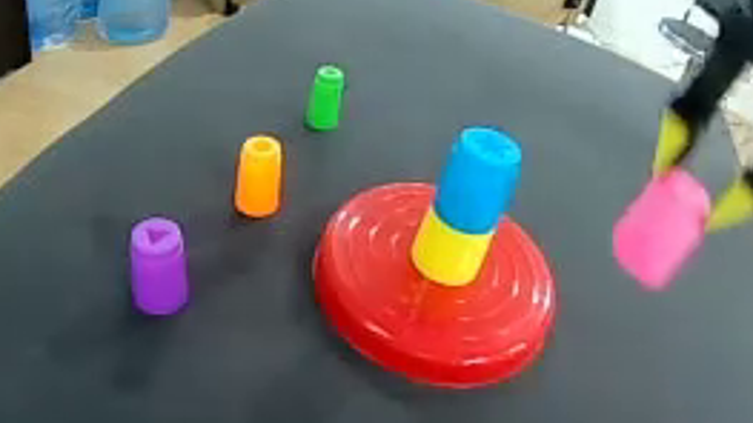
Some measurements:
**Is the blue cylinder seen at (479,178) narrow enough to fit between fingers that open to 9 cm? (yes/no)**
Yes.

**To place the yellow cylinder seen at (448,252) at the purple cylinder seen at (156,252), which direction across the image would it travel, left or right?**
left

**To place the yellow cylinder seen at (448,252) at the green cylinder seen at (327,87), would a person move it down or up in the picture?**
up

